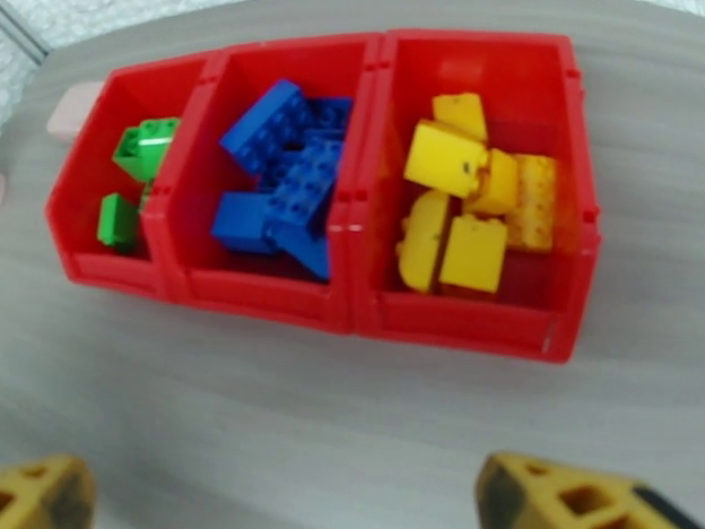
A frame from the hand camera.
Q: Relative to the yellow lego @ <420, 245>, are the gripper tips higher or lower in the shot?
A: Lower
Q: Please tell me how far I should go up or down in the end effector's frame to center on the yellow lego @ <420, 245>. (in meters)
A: Down: 0.027 meters
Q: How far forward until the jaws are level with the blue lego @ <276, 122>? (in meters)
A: 0.253 meters
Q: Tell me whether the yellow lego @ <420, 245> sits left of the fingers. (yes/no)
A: No
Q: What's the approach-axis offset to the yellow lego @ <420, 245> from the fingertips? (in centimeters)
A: 16.7 centimeters
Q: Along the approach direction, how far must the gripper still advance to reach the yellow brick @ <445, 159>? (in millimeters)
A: 185 millimeters
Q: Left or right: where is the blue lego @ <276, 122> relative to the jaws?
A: Left
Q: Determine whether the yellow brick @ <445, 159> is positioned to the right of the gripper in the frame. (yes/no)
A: Yes
